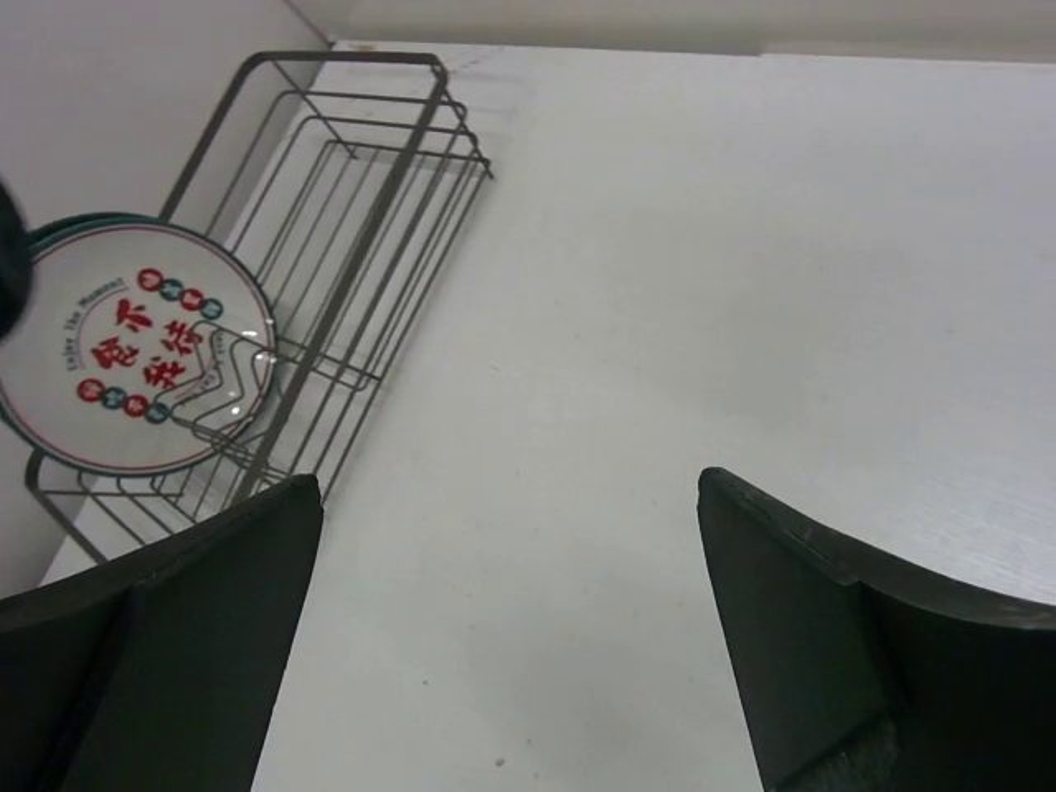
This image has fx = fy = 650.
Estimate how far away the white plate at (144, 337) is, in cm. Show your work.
Actual span ≈ 19.3 cm
Edge pixels: (93, 471), (185, 232)
Span in the image = √((185 − 93)² + (471 − 232)²) = 256 px
Depth = focal length × actual span / span in the image = 650 × 19.3 / 256 = 49.0 cm
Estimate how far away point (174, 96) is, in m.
0.650
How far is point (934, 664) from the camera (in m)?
0.062
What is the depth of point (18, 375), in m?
0.450
